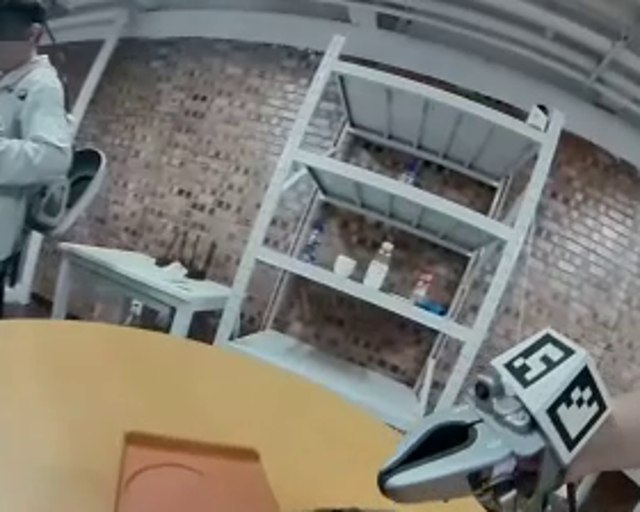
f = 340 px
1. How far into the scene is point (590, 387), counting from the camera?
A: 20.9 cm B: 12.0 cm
A
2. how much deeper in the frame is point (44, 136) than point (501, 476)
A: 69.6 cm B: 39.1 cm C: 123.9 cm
A
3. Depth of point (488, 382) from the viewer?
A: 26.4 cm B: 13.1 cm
A
